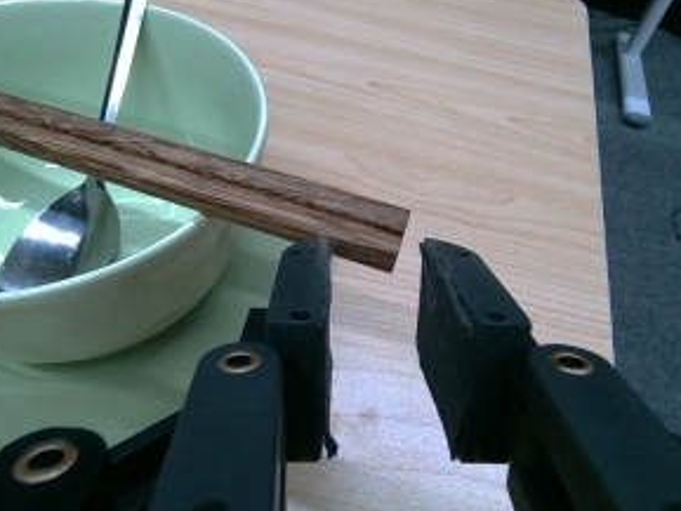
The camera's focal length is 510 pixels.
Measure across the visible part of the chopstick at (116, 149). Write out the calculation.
True size ≈ 1.4 cm
Edge pixels: (107, 181), (123, 129)
Size in pixels = √((123 - 107)² + (181 - 129)²) = 54 px
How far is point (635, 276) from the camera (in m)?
1.059
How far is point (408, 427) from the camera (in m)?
0.159
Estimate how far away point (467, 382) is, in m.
0.076
